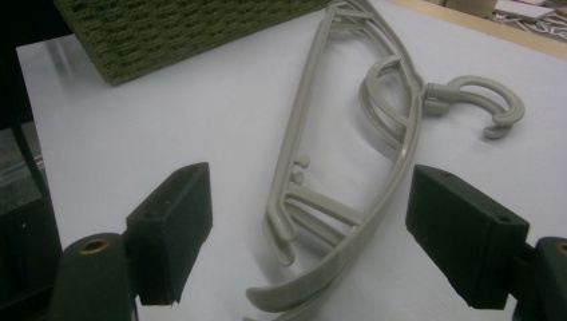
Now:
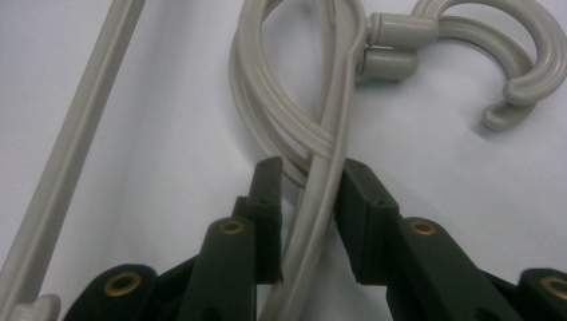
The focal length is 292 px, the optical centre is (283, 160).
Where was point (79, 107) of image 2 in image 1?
[298, 104]
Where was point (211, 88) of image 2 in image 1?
[342, 112]
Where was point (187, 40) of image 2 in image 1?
[326, 91]
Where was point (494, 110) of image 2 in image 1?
[489, 128]
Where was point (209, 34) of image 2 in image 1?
[337, 90]
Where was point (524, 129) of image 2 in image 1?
[506, 140]
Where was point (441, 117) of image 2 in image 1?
[463, 132]
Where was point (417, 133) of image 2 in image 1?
[451, 137]
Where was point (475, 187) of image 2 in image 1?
[482, 160]
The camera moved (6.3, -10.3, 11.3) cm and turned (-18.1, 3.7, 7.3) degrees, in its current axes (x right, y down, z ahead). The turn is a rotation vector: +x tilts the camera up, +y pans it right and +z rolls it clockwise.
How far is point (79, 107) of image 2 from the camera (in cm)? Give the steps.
Match in image 1: (298, 104)
Lens distortion: small
Corrected for the turn = (298, 104) rotated by (18.1, -3.7, -7.3) degrees = (265, -2)
Disparity in x = 265 - 79 = 186 px
Pixels from centre = 265 - 283 = -18 px
Depth = (focal length * move right - pixels from centre * move ahead) / disparity = (292 * 6.3 - (-18) * 11.3) / 186 = (1839.6 - (-203.4)) / 186 = 2043 / 186 = 11.0 cm
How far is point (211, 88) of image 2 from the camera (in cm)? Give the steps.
Match in image 1: (342, 112)
Lens distortion: small
Corrected for the turn = (342, 112) rotated by (18.1, -3.7, -7.3) degrees = (315, 3)
Disparity in x = 315 - 211 = 104 px
Pixels from centre = 315 - 283 = 32 px
Depth = (focal length * move right - pixels from centre * move ahead) / disparity = (292 * 6.3 - 32 * 11.3) / 104 = (1839.6 - 361.6) / 104 = 1478 / 104 = 14.2 cm
